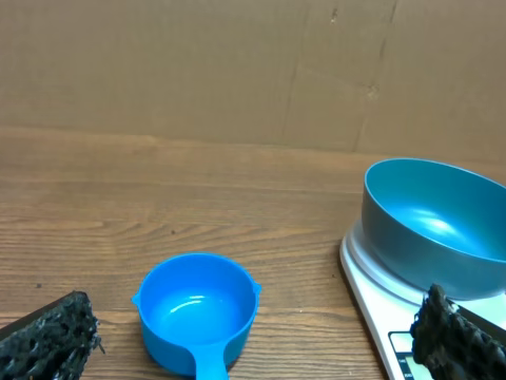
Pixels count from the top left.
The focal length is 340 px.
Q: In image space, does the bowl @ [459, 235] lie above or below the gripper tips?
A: Above.
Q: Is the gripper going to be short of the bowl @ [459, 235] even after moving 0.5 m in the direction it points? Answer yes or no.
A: No.
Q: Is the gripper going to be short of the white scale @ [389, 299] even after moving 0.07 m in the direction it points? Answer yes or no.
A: Yes.
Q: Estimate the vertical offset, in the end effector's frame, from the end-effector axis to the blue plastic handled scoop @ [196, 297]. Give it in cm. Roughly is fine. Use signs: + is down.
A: 14
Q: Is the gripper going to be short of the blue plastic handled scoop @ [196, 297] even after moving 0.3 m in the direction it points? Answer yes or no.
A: No.
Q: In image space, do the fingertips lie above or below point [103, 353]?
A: Above.
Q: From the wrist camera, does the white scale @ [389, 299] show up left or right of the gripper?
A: right
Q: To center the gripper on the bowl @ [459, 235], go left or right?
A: right
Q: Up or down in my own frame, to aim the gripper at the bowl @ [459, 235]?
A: down
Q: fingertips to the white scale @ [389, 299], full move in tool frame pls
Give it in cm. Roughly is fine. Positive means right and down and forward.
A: 11, 15, 16
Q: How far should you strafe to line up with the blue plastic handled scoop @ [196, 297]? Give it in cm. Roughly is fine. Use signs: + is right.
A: -6
